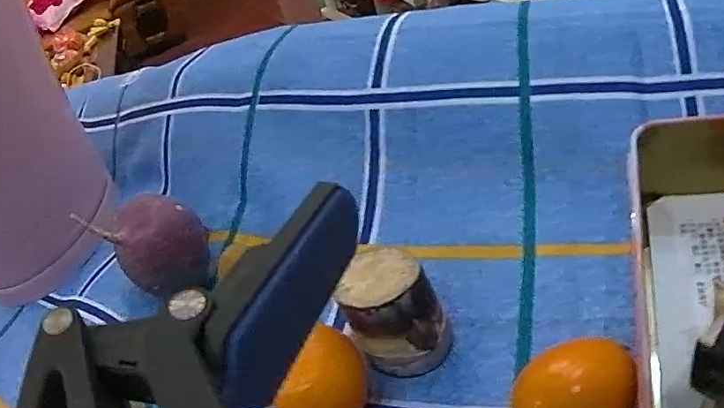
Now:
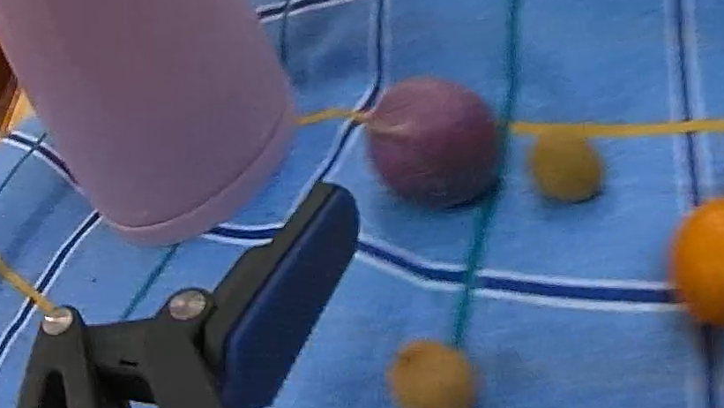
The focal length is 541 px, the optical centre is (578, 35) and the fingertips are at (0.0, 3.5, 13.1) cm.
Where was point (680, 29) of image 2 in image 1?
[374, 156]
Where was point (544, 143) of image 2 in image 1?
[246, 255]
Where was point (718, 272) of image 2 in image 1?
[289, 387]
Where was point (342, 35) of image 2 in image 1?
[146, 148]
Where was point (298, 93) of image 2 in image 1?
[120, 194]
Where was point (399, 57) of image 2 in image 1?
[176, 171]
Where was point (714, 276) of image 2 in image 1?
[287, 391]
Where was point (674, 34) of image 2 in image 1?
[369, 161]
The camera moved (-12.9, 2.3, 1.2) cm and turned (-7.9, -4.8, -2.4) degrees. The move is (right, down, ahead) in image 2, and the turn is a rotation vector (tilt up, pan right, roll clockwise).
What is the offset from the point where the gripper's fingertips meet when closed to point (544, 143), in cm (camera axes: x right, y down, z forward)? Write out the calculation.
Same point in image 1: (246, 255)
Lens distortion: too large to triangulate
Depth: about 19.8 cm
Right of the camera = (x - centre x) * depth / focal length = (544 - 578) * 19.8 / 541 = -1.2 cm
Down from the camera = (y - centre y) * depth / focal length = (143 - 35) * 19.8 / 541 = 4.0 cm
Offset = (right, down, depth) - fingertips = (-1.2, 4.0, 19.8) - (0.0, 3.5, 13.1) = (-1.2, 0.5, 6.7) cm
Between the fingers? no
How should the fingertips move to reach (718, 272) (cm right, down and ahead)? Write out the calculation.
Same point in image 1: (289, 387)
Lens distortion: too large to triangulate
Depth: about 13.9 cm
Right of the camera: about 3.9 cm
Down from the camera: about 6.7 cm
Offset = (right, down, depth) - fingertips = (3.9, 6.7, 13.9) - (0.0, 3.5, 13.1) = (3.9, 3.2, 0.8) cm
Between the fingers? no
